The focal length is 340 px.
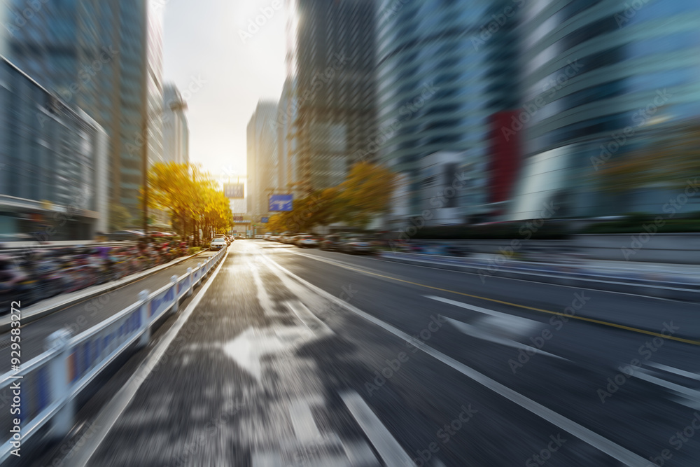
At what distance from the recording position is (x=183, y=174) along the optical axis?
35188mm

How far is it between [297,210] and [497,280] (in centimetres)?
5513

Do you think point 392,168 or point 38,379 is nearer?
point 38,379

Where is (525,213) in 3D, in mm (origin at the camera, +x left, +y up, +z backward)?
(-17030, 1972, -32969)

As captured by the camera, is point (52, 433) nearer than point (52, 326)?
Yes

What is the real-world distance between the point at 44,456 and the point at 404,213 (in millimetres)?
59532

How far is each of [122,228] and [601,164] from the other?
231ft

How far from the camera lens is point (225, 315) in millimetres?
7066

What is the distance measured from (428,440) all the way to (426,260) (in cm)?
2040

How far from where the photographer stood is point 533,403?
3.14 metres

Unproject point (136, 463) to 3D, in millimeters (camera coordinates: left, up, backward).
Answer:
(1457, -1574, -2320)

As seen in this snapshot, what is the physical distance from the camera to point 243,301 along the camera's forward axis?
867cm

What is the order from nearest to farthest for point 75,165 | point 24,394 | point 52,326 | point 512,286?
1. point 24,394
2. point 52,326
3. point 512,286
4. point 75,165

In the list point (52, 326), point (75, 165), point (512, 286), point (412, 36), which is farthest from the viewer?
point (412, 36)

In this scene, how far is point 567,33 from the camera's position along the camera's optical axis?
100ft

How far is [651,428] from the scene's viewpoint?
2.77 metres

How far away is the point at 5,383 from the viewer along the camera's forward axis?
2.17 metres

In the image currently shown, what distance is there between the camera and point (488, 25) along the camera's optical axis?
55.1 m

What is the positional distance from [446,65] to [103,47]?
56.6 m

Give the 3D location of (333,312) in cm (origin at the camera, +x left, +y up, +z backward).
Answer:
(35, -167, -718)

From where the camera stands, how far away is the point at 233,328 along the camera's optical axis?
604cm

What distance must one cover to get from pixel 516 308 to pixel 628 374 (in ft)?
12.2

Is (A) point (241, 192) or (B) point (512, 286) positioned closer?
(B) point (512, 286)
